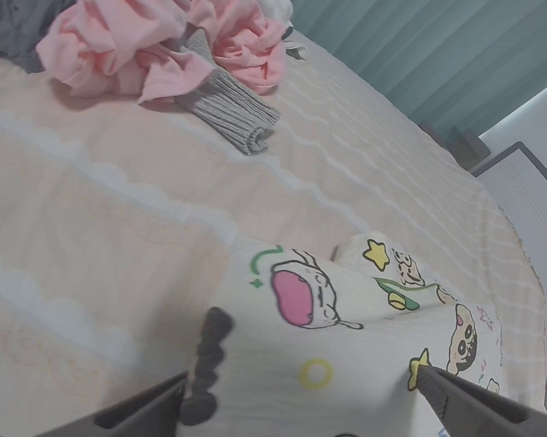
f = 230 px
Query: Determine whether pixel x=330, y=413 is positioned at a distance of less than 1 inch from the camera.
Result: Nope
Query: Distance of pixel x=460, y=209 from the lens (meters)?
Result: About 0.552 meters
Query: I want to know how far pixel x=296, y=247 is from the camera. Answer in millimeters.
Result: About 154 millimeters
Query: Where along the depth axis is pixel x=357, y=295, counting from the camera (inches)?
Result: About 4.4 inches
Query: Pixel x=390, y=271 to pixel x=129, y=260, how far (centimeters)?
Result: About 16.1 centimeters
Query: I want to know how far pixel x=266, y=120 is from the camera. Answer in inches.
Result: About 8.1 inches
